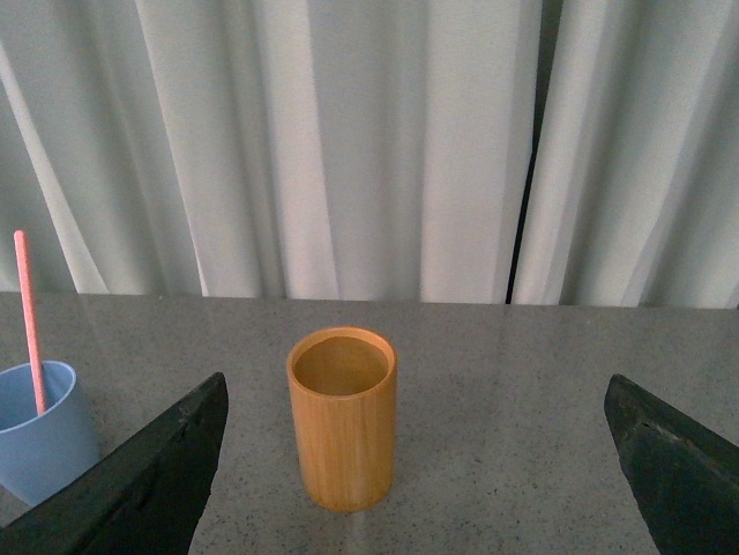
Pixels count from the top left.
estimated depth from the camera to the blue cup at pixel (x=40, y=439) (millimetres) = 331
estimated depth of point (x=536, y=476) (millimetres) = 397
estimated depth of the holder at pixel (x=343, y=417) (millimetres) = 308
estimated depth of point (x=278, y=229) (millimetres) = 642
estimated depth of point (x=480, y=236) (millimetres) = 594
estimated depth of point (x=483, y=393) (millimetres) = 490
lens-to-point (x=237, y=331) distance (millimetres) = 592
